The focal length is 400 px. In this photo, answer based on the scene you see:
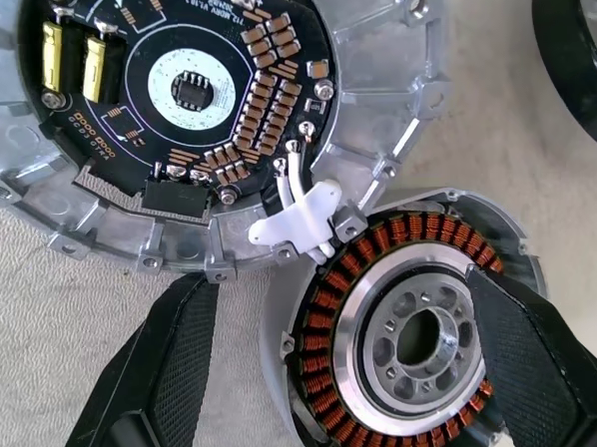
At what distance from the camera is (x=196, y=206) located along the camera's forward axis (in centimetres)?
9.0

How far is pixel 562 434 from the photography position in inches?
2.45

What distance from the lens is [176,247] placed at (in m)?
0.091

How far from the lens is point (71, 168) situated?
0.265 ft

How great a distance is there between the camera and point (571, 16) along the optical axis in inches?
4.95

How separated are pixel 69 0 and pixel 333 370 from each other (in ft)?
0.351

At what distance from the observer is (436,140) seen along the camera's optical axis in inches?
5.44

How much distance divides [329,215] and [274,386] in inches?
2.20

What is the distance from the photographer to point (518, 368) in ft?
0.252

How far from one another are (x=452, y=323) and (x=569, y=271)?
3.43 inches

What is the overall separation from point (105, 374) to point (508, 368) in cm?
7.8

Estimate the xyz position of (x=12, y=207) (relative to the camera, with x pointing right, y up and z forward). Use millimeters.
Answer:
(-56, 3, 76)

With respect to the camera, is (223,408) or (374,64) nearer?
(374,64)

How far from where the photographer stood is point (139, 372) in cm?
6.6

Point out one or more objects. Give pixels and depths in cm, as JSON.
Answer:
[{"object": "lid", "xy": [190, 91], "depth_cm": 8.2}]

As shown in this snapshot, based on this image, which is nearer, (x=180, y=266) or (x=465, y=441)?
(x=180, y=266)

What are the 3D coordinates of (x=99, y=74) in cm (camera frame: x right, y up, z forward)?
(-3.8, 2.9, 7.5)

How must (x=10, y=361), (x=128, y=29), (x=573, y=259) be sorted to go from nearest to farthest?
(x=128, y=29) < (x=10, y=361) < (x=573, y=259)
